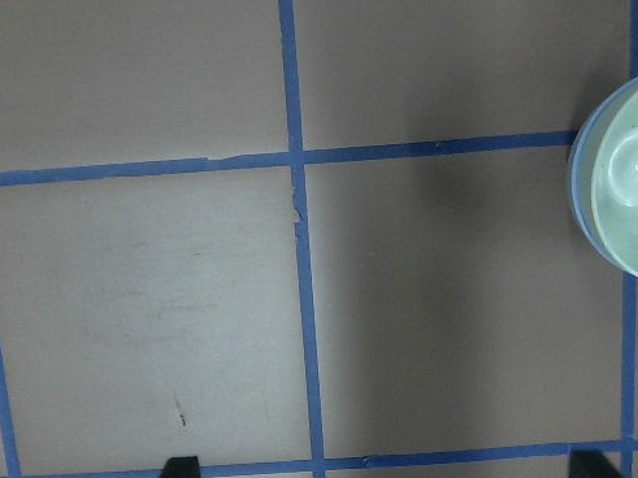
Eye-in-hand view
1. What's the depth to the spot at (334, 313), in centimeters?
45.2 cm
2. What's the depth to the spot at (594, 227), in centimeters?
36.4 cm
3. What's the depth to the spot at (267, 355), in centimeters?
45.9 cm
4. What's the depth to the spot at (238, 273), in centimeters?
45.0 cm
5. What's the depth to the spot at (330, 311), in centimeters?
45.2 cm
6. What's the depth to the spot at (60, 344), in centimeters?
46.2 cm
